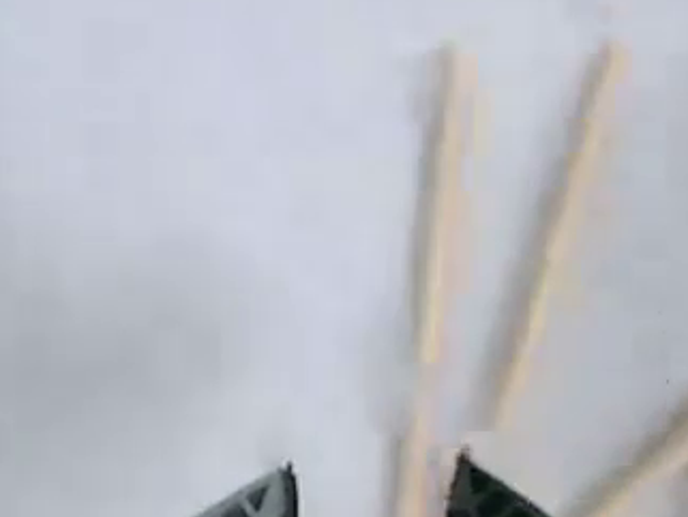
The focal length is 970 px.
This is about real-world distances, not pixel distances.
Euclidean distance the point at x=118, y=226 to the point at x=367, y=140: 63 millimeters
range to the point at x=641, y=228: 207 millimeters
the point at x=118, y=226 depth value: 234 millimeters
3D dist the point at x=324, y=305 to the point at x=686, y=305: 79 millimeters
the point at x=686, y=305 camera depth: 203 millimeters
